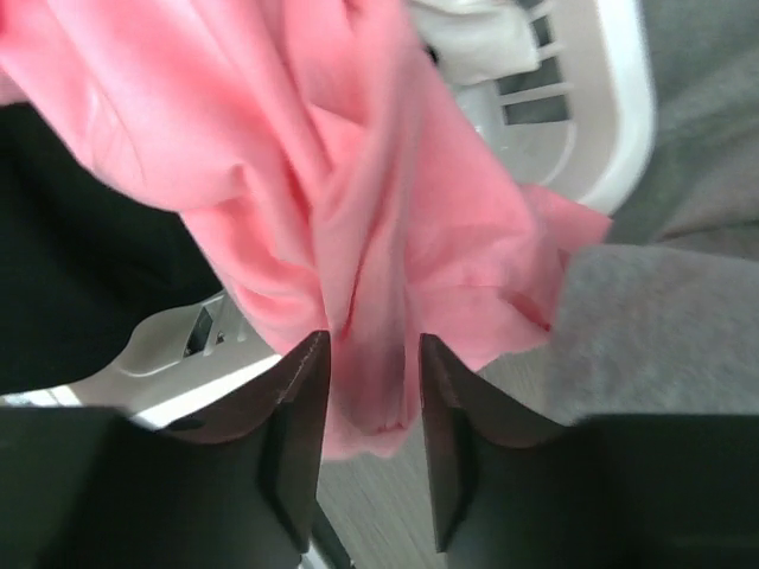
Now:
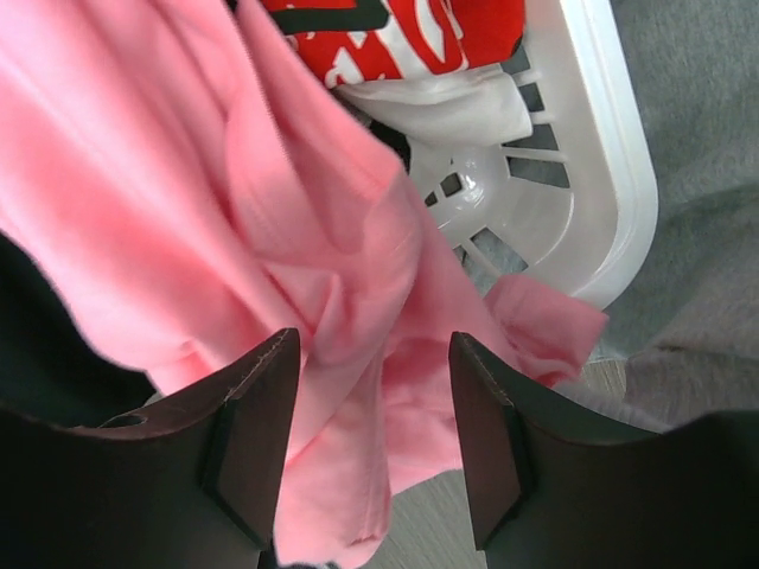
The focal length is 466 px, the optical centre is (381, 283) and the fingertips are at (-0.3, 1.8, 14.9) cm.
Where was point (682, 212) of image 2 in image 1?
[669, 141]
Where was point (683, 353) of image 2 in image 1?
[682, 238]
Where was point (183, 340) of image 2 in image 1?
[233, 163]
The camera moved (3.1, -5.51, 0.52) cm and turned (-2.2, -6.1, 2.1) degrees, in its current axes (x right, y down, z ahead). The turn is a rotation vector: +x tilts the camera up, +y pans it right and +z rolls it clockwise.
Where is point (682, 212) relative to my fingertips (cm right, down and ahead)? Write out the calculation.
Same point in image 1: (669, 141)
Lens distortion: small
Without the rotation = (669, 141) rotated by (2.2, 6.1, -2.1) degrees = (741, 97)
Parallax in y = 97 - 212 = -115 px
Pixels from centre = 97 - 283 = -186 px
Depth = (focal length × move down - pixels from centre × move ahead) / parallax = (466 × (-5.51) - (-186) × 0.52) / (-115) = (-2567.66 - (-96.72)) / (-115) = -2470.94 / (-115) = 21.5 cm
Right of the camera ≈ 14.1 cm
Down from the camera ≈ -3.3 cm
From the fingertips = (right, down, depth) - fingertips = (14.1, -3.3, 21.5) - (-0.3, 1.8, 14.9) = (14.4, -5.1, 6.6) cm
Between the fingers? no
